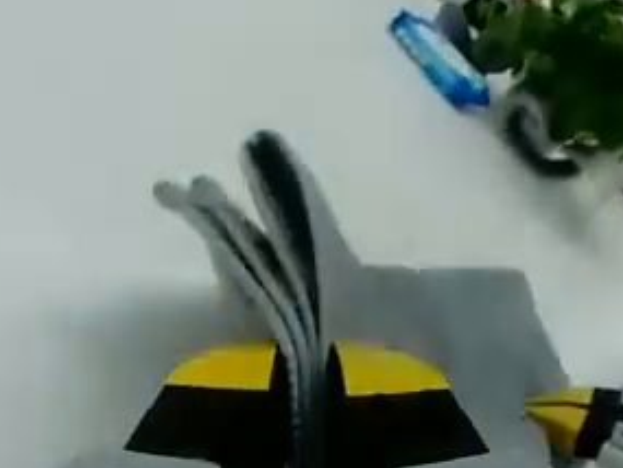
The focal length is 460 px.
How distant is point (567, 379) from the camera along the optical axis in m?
0.38

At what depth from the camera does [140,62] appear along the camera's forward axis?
253mm

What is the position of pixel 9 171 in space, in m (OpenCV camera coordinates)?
(-0.127, -0.021, 0.165)

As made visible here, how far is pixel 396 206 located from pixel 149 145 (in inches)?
7.59

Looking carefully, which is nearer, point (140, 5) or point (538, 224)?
point (140, 5)

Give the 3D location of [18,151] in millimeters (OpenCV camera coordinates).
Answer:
(-128, -31, 172)

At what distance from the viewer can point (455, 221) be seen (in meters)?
0.40

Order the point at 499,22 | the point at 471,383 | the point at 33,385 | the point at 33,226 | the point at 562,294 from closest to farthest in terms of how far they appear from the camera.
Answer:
1. the point at 33,385
2. the point at 33,226
3. the point at 471,383
4. the point at 562,294
5. the point at 499,22

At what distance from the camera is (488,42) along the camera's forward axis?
66.4 cm

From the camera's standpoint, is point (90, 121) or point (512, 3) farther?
point (512, 3)

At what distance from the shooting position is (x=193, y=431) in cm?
7.5

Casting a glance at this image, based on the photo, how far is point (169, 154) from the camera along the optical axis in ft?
0.76

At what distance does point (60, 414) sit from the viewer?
0.14 metres

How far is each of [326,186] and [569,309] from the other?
1.160 feet

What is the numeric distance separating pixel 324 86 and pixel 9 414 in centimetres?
34.1

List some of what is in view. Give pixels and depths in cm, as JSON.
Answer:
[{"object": "blue packet", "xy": [438, 57], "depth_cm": 58.8}, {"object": "grey towel", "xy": [455, 318], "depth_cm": 32.1}, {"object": "potted plant", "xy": [582, 66], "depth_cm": 55.7}]

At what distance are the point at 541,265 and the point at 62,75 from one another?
491 millimetres

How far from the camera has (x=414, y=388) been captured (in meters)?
0.09
